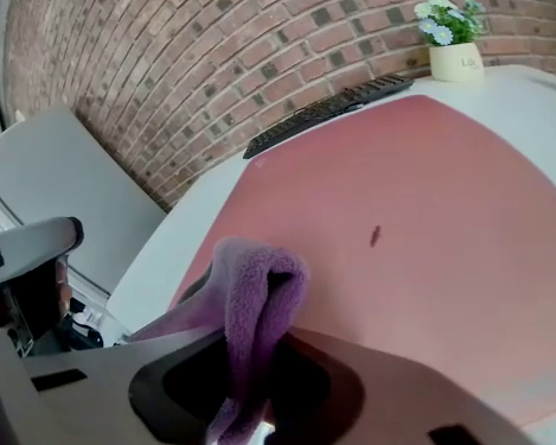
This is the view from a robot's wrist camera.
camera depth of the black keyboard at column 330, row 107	379 mm
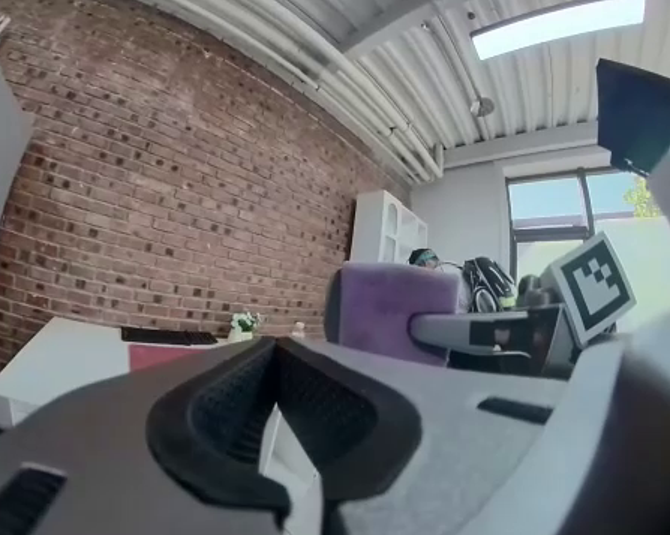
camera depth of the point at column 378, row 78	1616 mm
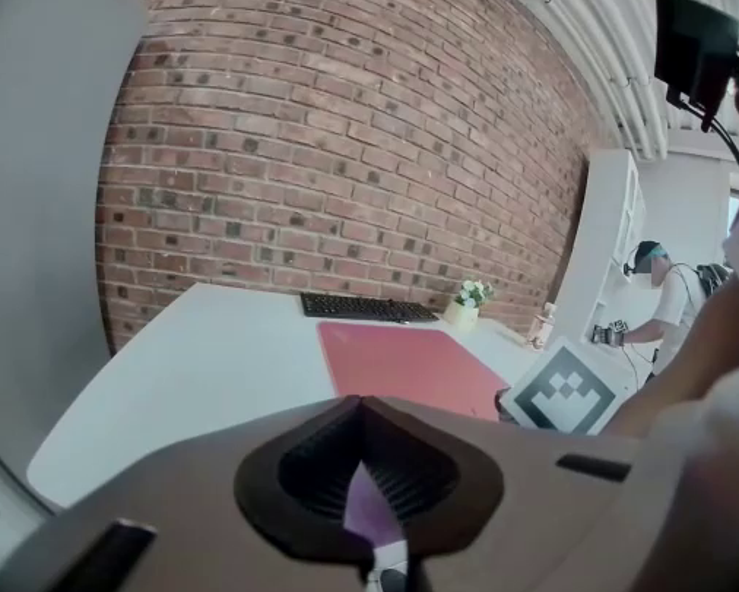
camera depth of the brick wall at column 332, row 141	545 mm
